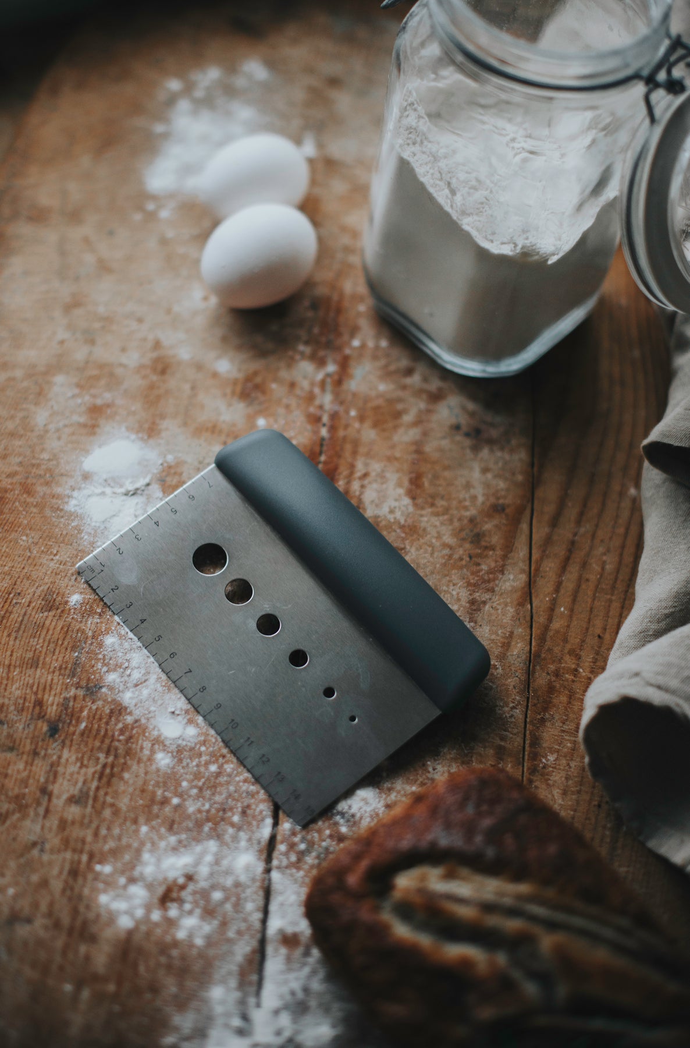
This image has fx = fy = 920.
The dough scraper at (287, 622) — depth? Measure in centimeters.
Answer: 38 cm
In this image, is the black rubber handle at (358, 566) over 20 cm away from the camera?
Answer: yes
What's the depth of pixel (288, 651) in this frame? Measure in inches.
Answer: 15 in
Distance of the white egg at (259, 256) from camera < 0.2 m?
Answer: no
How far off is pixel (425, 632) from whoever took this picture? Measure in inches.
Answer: 14 in
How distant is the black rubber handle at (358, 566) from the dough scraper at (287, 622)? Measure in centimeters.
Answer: 4 cm
